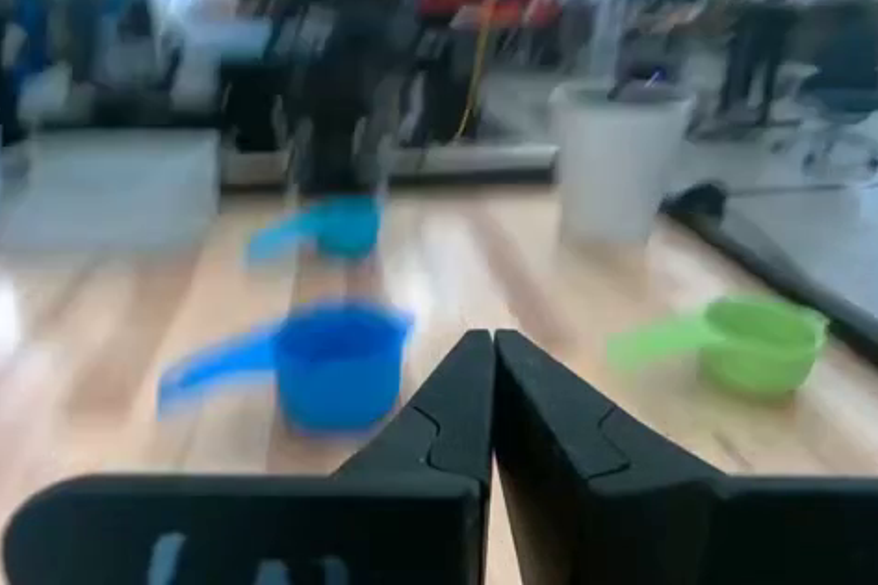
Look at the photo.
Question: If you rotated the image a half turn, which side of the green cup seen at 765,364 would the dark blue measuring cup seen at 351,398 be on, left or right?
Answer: Right.

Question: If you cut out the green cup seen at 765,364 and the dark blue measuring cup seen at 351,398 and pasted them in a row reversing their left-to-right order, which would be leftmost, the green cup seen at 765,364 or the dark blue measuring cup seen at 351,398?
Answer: The green cup.

